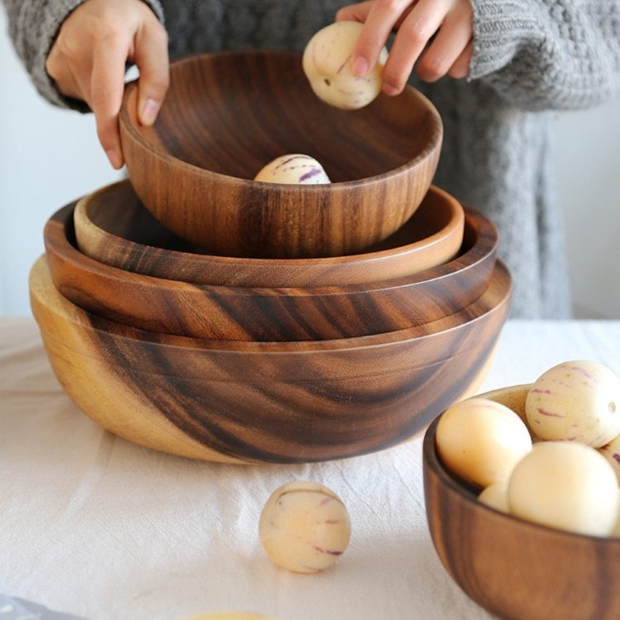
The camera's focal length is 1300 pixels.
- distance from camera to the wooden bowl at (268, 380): 0.825 m
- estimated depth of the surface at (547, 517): 0.682 m
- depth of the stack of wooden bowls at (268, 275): 0.837 m
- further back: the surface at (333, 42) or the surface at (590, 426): the surface at (333, 42)
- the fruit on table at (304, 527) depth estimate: 0.777 m
